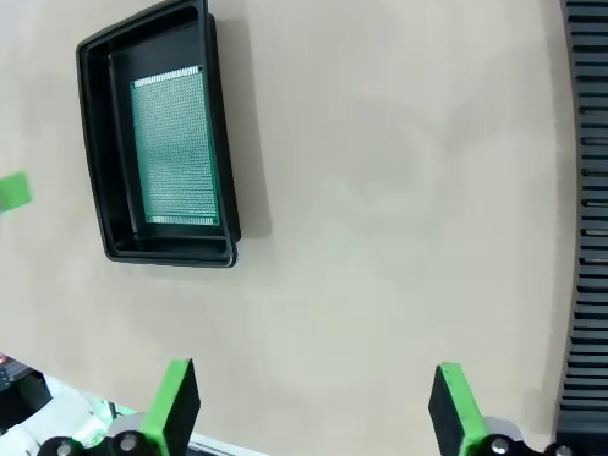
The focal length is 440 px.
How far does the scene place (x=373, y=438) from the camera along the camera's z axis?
315 mm

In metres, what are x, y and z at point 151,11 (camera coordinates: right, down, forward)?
(-0.107, -0.154, 0.271)

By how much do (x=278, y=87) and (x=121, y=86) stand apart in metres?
0.151

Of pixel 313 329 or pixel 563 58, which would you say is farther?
pixel 313 329

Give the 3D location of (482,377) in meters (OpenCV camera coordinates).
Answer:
(0.120, 0.099, 0.264)

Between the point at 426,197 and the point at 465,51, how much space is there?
9.0cm

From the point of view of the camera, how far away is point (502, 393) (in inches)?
10.27

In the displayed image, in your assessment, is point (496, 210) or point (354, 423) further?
point (354, 423)

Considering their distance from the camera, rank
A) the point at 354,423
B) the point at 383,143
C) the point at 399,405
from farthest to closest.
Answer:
1. the point at 354,423
2. the point at 399,405
3. the point at 383,143

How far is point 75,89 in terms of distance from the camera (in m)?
0.367

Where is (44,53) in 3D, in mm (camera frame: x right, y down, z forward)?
(-270, -186, 377)

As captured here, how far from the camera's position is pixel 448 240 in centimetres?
25.5

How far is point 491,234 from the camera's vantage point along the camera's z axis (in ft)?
0.795

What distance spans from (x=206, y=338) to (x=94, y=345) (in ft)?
0.601

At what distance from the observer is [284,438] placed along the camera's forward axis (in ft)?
1.173

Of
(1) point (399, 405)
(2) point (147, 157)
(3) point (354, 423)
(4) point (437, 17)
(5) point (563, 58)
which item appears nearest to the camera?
(5) point (563, 58)

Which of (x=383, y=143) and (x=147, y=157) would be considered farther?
(x=147, y=157)

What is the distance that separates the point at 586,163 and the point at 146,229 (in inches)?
13.01

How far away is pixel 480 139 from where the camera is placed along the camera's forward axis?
0.232m

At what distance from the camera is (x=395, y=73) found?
0.801 ft

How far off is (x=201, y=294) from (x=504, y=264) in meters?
0.236

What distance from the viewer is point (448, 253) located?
0.843 ft

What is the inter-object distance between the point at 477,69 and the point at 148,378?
1.342 feet
